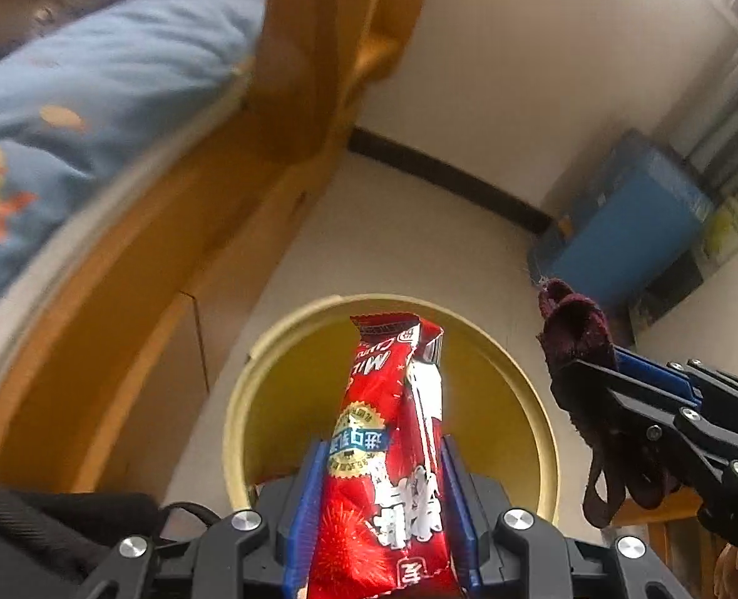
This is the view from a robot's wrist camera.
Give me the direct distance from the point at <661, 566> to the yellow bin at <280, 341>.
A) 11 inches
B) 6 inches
A)
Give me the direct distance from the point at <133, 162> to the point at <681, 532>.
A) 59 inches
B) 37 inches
B)
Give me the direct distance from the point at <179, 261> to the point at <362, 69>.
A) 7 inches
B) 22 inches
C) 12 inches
C)
